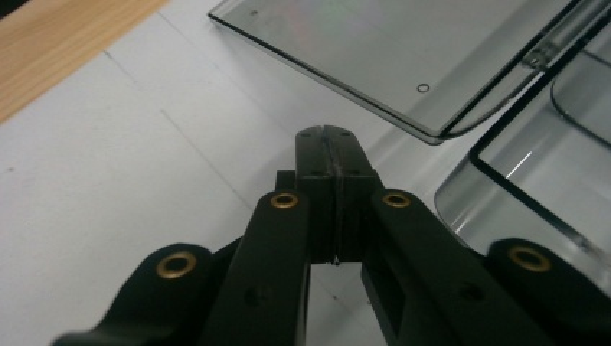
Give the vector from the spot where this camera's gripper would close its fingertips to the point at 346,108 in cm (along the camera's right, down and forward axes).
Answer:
(1.1, -2.1, 1.5)

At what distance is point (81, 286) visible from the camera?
10.9 centimetres

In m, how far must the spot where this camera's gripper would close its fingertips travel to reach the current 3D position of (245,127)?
0.036

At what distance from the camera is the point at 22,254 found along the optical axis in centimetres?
11.6

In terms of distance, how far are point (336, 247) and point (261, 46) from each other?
9.5 cm

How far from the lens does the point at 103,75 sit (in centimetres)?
14.2

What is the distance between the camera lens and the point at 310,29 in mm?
138

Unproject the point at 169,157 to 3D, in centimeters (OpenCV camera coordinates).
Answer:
(-5.4, -0.6, 12.4)

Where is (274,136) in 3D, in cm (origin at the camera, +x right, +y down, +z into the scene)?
(-1.2, -1.4, 12.2)

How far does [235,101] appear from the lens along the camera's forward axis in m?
0.129

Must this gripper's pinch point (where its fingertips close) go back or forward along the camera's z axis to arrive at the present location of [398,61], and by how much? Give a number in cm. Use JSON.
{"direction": "forward", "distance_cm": 2.0}

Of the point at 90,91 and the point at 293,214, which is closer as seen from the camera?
the point at 293,214

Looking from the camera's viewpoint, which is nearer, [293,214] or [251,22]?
[293,214]

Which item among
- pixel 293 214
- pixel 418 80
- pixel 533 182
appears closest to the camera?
pixel 293 214

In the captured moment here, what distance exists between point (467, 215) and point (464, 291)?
0.054 meters

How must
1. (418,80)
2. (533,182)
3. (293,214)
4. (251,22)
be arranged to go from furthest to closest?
1. (251,22)
2. (418,80)
3. (533,182)
4. (293,214)

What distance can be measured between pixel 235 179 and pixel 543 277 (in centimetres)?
9.4

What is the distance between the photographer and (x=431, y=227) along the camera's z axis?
2.75 inches

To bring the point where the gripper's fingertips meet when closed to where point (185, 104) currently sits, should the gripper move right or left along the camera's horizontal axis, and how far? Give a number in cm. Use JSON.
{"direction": "left", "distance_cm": 5.6}

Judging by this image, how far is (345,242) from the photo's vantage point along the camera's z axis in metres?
0.091

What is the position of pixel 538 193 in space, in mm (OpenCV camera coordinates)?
(76, 7, 102)

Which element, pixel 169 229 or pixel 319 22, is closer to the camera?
pixel 169 229

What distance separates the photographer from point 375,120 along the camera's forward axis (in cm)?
12.0

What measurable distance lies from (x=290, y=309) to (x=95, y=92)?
141 millimetres

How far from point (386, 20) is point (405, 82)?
0.108 ft

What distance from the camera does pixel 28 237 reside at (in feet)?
0.388

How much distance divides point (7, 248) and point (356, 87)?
0.147 metres
